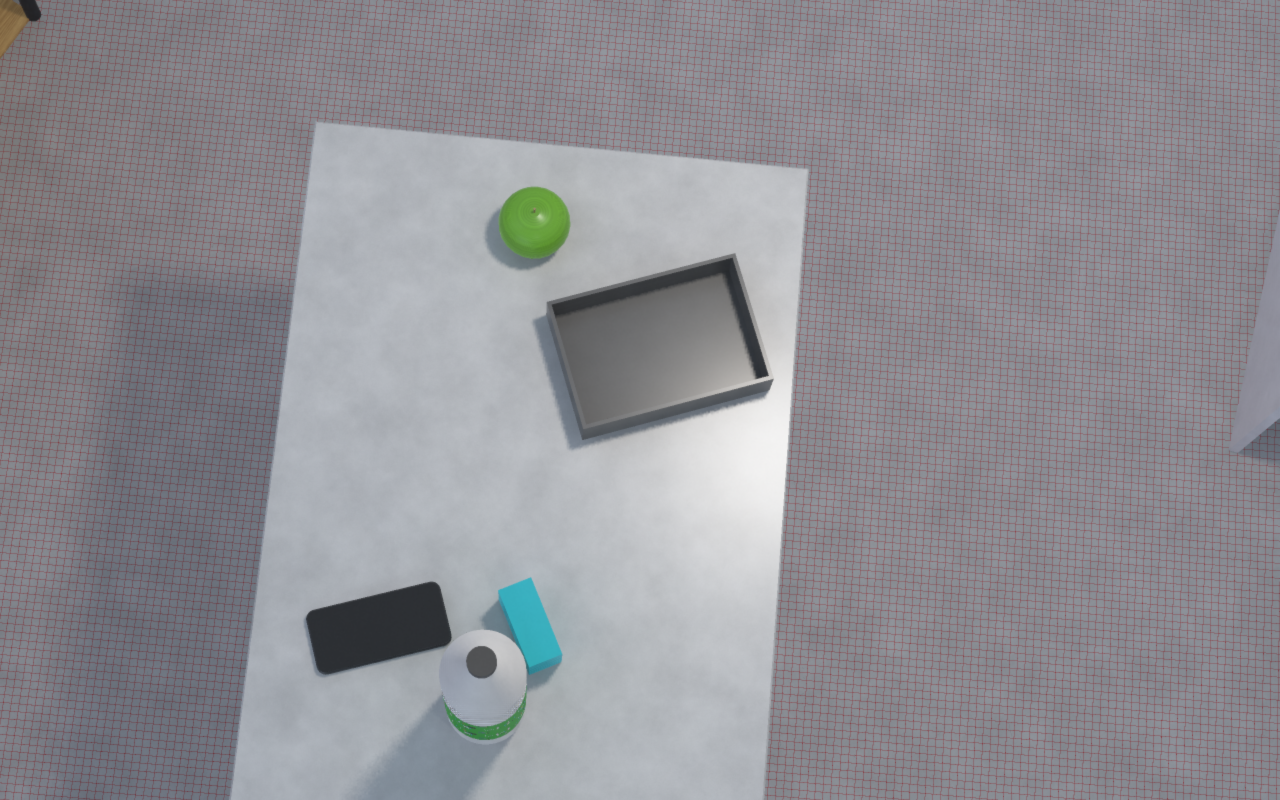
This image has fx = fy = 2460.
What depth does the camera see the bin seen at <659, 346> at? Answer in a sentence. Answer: Seen from the camera, the bin seen at <659, 346> lies at a depth of 9.2 ft.
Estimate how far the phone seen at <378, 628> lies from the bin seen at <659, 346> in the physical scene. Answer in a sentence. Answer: The 3D distance between the bin seen at <659, 346> and the phone seen at <378, 628> comes to 1.5 ft.
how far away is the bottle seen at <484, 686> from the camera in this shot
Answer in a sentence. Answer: From the lens, the bottle seen at <484, 686> is about 7.9 ft away.
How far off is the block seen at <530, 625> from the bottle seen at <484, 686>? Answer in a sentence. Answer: As the crow flies, the bottle seen at <484, 686> to the block seen at <530, 625> is 0.8 ft.
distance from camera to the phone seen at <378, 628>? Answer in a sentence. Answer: The phone seen at <378, 628> appears at a camera distance of 8.9 ft.
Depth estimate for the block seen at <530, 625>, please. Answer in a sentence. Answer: In camera coordinates, the block seen at <530, 625> has a depth of 8.7 ft.
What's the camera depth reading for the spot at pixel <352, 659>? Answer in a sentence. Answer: From where the picture was taken, the spot at pixel <352, 659> is about 8.8 ft away.
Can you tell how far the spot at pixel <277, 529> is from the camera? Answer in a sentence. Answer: The spot at pixel <277, 529> is at a depth of 9.0 ft.
